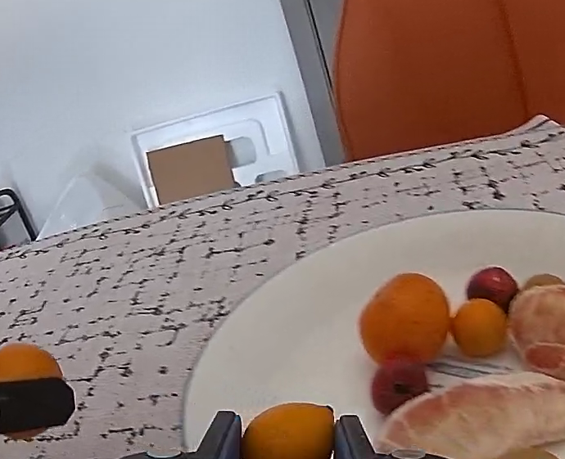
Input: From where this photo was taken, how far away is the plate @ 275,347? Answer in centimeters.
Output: 27.2
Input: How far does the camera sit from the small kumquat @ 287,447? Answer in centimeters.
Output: 11.9
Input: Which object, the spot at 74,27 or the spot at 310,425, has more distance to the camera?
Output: spot at 74,27
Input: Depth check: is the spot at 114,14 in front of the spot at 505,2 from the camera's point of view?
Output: No
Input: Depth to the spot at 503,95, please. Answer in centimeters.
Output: 71.1
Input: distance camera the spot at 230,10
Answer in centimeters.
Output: 161.2
